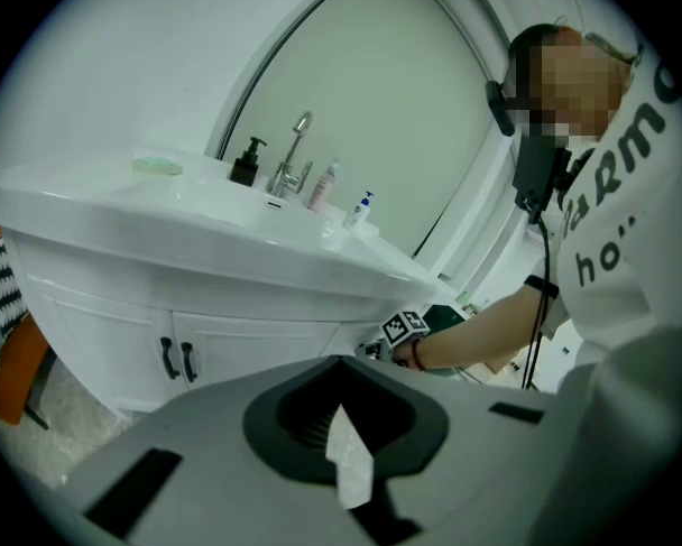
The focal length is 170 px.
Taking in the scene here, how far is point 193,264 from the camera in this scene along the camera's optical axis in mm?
123

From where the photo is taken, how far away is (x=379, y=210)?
40.36 inches

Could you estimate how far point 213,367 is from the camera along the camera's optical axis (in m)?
0.25

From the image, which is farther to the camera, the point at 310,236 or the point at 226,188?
the point at 310,236

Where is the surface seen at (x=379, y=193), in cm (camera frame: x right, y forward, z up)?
(23.2, 95.0, 48.1)

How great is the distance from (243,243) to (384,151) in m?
0.97

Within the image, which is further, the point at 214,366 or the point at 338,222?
the point at 338,222

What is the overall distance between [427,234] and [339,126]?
1143 millimetres

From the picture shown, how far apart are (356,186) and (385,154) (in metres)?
0.25

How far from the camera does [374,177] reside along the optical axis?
34.33 inches

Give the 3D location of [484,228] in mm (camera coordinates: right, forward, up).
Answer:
(1832, 1749, 581)

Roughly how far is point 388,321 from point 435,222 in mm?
1340

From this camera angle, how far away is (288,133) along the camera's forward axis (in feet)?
1.91

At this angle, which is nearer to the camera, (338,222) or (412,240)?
(338,222)

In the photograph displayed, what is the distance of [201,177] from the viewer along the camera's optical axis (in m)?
0.34

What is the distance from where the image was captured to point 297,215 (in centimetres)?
51.8

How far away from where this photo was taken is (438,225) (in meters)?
1.34
